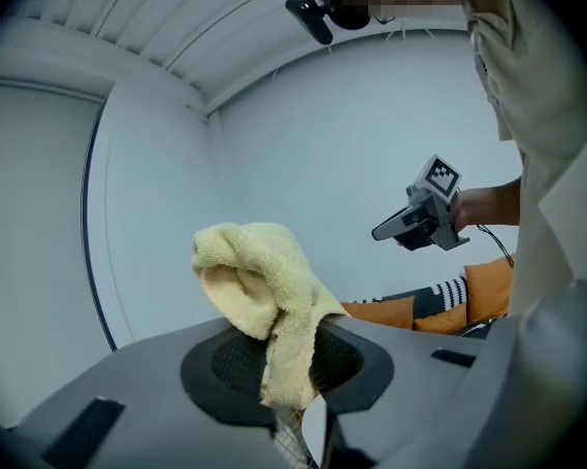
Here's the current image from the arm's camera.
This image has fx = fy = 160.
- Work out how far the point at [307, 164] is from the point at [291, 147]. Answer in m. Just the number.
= 0.202
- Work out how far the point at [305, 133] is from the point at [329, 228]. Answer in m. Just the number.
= 0.751
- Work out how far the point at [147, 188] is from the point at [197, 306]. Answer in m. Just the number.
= 0.859
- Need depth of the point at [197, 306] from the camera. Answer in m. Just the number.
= 0.907
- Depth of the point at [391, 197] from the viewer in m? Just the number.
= 0.926
